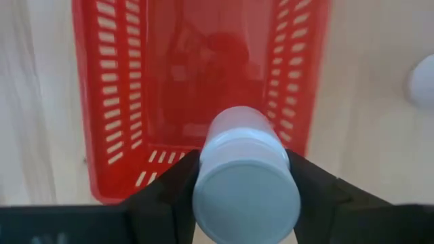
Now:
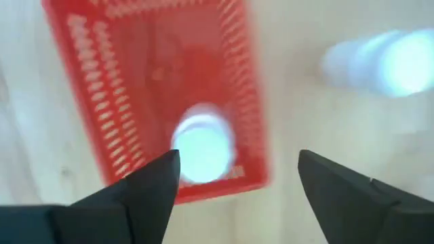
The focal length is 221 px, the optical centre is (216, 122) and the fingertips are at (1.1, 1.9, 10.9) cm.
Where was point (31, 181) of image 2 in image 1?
[48, 166]
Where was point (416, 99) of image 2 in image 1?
out of view
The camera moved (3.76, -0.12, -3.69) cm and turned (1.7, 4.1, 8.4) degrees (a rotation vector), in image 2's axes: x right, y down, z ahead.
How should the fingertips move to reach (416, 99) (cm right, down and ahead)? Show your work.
Match in image 1: out of view, so can't triangulate
Depth: about 21.3 cm
Right of the camera: about 19.5 cm
Down from the camera: about -2.2 cm
Offset = (right, down, depth) - fingertips = (19.5, -2.2, 21.3) - (1.1, 1.9, 10.9) = (18.4, -4.1, 10.4) cm
Between the fingers? no
